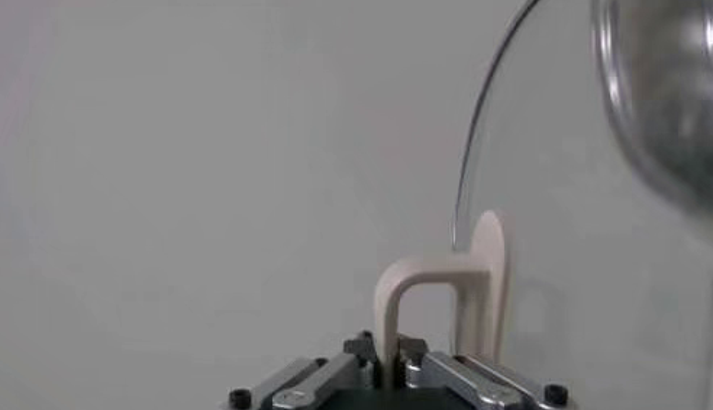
Given the point at column 284, row 323 and the point at column 441, row 80, return the one closer to the camera. Answer in a sentence.
Answer:
Depth-wise, of the point at column 284, row 323 and the point at column 441, row 80, the nearer is the point at column 441, row 80.
How far away does the point at column 297, row 57 sit from the point where this was shot? Answer in a sentence.
Answer:
Seen from the camera, the point at column 297, row 57 lies at a depth of 55.7 cm.
Looking at this photo, is the point at column 47, row 265 farther from the camera than the point at column 444, row 293?
Answer:
yes
I need the actual distance from the point at column 306, row 254 to the point at column 297, row 57, not the on-screen one. Answer in a sentence.
Answer:
The direct distance between the point at column 306, row 254 and the point at column 297, row 57 works out to 23.6 cm.
Judge whether the point at column 245, row 205 lies more than 36 cm away from the camera.
Answer:
yes
Compute the norm of the vector from the point at column 245, row 205 to the point at column 441, row 80. Answer in a sentence.
Answer:
The Euclidean distance from the point at column 245, row 205 to the point at column 441, row 80 measures 28.1 cm.
Range to the point at column 306, row 254? Answer in a sentence.
Answer:
Judging by eye, the point at column 306, row 254 is 60.3 cm from the camera.
